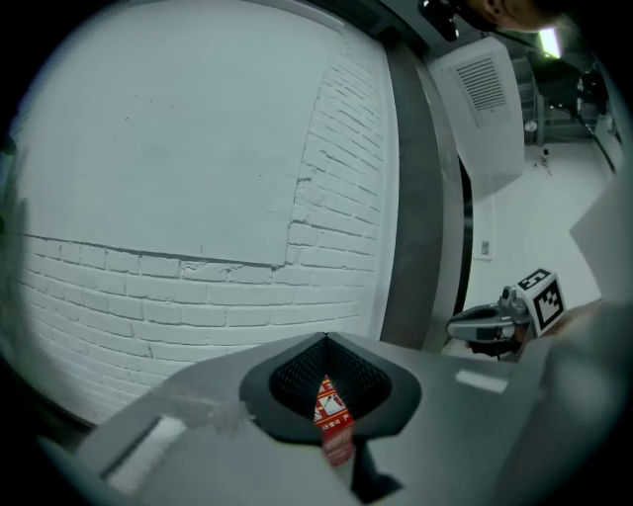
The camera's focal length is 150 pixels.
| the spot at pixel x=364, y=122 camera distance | 52.4 centimetres |
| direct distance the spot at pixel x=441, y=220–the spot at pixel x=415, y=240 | 12.1 centimetres |
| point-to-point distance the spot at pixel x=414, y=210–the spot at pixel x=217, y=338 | 80.6 centimetres |
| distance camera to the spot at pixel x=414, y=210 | 52.8 centimetres |
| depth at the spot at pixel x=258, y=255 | 37.5 centimetres |
